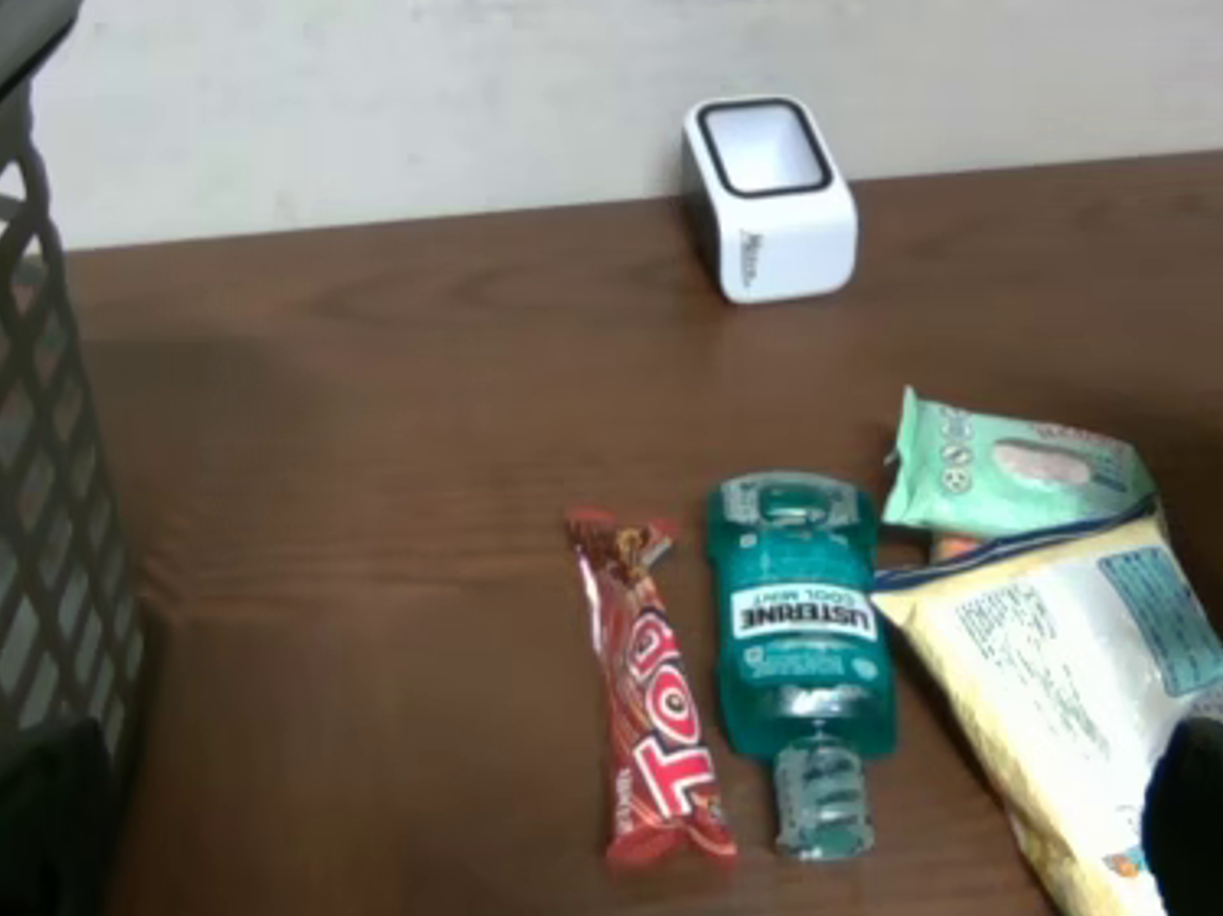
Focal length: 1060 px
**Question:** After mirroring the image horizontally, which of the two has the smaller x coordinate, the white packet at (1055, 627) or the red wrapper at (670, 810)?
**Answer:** the white packet

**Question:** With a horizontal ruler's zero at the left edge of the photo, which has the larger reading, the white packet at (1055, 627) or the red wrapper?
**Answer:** the white packet

